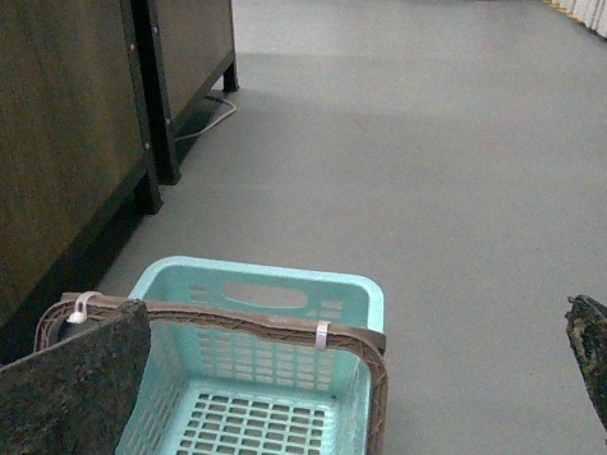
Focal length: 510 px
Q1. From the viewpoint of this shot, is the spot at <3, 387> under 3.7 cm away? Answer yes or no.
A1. no

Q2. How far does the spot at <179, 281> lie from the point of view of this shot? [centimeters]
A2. Around 60.2 cm.

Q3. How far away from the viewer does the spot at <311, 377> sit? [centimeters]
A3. Roughly 63.5 cm.

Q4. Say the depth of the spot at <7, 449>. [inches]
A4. 2.5 in or so.

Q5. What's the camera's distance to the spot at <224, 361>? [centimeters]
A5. Around 64.6 cm.

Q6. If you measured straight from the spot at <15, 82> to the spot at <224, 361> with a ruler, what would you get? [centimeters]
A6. It's about 41.5 cm.

